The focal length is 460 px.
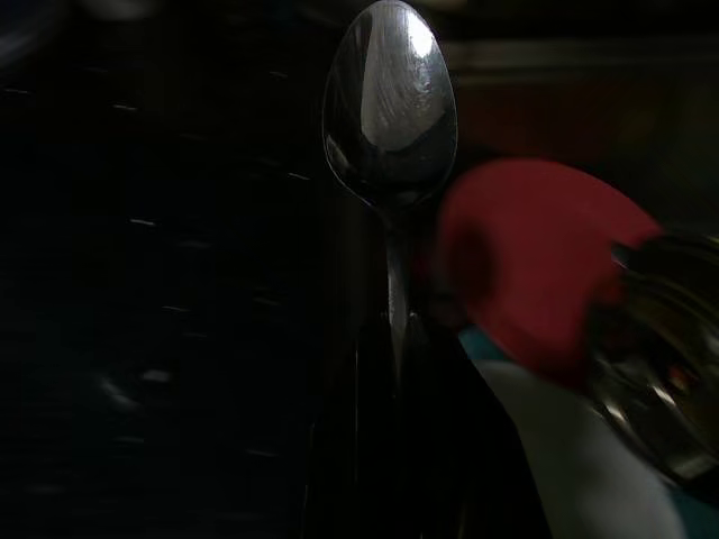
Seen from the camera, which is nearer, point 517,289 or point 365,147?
point 365,147

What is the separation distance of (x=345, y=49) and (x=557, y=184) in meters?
0.286

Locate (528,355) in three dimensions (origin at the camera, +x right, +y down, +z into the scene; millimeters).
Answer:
(104, 56, 276)

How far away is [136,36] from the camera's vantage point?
0.303 meters

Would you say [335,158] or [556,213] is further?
[556,213]

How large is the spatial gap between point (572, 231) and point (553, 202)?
27 millimetres

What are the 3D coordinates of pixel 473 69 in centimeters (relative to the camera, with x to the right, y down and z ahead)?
(8.2, -13.9, 32.1)

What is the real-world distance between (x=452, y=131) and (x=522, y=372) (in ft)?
0.631

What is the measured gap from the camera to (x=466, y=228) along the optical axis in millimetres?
324

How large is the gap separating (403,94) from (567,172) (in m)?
0.293

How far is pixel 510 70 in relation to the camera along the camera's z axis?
322mm

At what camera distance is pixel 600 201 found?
1.154ft

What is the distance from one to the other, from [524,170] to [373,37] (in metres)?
0.273

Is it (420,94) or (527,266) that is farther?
(527,266)

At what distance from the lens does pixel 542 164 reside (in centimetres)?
35.6

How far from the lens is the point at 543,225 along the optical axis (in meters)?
0.335

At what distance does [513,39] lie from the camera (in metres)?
0.320

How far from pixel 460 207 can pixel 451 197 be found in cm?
1.0

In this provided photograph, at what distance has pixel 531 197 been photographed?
0.344 metres

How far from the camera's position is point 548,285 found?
0.310 meters

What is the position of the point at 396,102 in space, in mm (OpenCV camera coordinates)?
(9, -40, 112)
